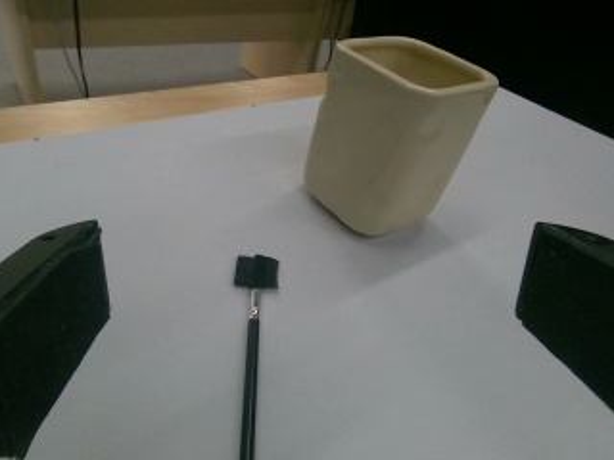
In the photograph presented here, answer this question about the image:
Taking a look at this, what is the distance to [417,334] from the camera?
0.238 meters

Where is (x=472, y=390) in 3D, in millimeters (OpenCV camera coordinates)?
(83, 81, 218)

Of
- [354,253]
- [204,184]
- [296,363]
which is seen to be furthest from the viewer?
[204,184]

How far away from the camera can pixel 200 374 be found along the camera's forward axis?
0.189m

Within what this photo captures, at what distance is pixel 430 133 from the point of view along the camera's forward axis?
236 millimetres

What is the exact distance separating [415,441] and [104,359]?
146mm

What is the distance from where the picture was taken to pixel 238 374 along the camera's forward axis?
0.194 meters

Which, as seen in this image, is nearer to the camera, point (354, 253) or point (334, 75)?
point (334, 75)

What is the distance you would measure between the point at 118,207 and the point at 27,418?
22.0cm

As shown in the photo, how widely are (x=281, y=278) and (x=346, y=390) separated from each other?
0.074m

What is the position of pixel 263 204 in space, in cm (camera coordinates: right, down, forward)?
(-3.1, -1.8, 29.6)

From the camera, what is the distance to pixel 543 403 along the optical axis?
223mm

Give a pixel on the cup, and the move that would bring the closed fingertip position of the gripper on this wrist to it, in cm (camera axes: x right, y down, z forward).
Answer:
[394, 135], offset (4.9, -5.5, 12.6)

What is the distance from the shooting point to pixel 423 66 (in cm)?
29.1

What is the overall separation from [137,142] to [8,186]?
10.0 cm

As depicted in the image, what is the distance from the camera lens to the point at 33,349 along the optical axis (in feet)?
0.205

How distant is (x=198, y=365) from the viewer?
192 mm

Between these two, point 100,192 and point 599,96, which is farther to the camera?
point 599,96

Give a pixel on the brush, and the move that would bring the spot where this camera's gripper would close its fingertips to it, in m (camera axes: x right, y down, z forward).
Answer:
(250,365), offset (-0.026, 0.062, 0.083)
